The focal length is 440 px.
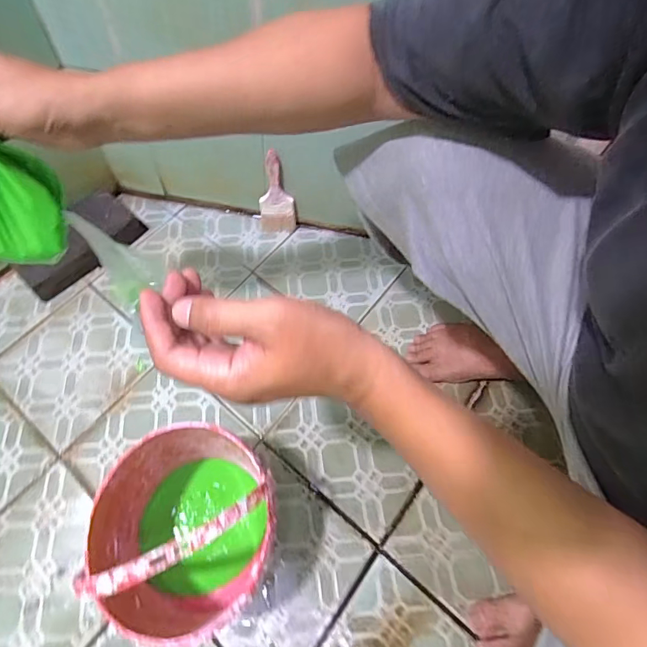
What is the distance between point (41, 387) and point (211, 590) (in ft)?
1.261

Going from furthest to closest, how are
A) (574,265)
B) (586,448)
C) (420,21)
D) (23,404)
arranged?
(23,404) > (574,265) > (586,448) > (420,21)

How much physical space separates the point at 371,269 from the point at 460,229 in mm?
403

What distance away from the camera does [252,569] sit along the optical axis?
580 millimetres

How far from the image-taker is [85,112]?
12.21 inches

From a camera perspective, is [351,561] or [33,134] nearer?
[33,134]

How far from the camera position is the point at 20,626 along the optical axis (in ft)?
1.743

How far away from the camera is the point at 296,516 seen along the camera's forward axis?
24.23 inches

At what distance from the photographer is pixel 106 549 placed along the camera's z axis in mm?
455

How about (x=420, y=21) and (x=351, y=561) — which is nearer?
(x=420, y=21)

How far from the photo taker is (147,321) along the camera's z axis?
0.250 meters

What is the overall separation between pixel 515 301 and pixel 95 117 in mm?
395

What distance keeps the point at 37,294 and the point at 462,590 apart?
2.508ft

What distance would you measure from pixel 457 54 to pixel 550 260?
20.3 centimetres

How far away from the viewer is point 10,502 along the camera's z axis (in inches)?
22.89

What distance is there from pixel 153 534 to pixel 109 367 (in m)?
0.263

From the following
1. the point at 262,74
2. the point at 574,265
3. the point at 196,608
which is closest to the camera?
the point at 262,74

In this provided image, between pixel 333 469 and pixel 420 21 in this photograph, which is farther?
pixel 333 469

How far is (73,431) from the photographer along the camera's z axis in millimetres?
625

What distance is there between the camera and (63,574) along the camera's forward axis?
550mm

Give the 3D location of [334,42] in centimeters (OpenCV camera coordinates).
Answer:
(0.8, -21.9, 32.0)

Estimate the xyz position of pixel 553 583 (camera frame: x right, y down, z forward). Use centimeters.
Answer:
(11.8, 13.4, 26.2)

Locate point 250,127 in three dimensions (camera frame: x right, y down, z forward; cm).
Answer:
(-6.4, -17.2, 35.8)
